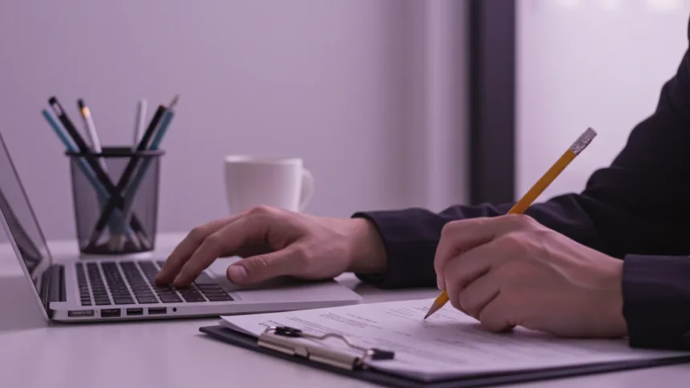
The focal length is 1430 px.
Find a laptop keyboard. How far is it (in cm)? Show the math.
Location: (137, 285)
Edges: (78, 280), (233, 298)
Apparent size = √((233 − 78)² + (298 − 280)²) = 156 px
True size ≈ 12.5 cm
Depth = focal length × true size ÷ apparent size = 1430 × 12.5 ÷ 156 = 114.6 cm
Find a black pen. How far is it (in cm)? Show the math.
Location: (89, 160)
Edges: (50, 98), (139, 232)
Apparent size = √((139 − 50)² + (232 − 98)²) = 161 px
True size ≈ 16.2 cm
Depth = focal length × true size ÷ apparent size = 1430 × 16.2 ÷ 161 = 143.9 cm
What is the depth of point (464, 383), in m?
0.84
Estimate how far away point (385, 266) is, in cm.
121.8
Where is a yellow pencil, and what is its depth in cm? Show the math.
Location: (534, 194)
Edges: (424, 318), (592, 130)
Apparent size = √((592 − 424)² + (318 − 130)²) = 252 px
True size ≈ 17.6 cm
Depth = focal length × true size ÷ apparent size = 1430 × 17.6 ÷ 252 = 99.9 cm
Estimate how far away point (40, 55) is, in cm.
191.7
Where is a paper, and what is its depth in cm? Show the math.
Location: (442, 342)
Edges: (222, 318), (688, 354)
Apparent size = √((688 − 222)² + (354 − 318)²) = 467 px
True size ≈ 30.0 cm
Depth = focal length × true size ÷ apparent size = 1430 × 30.0 ÷ 467 = 91.9 cm
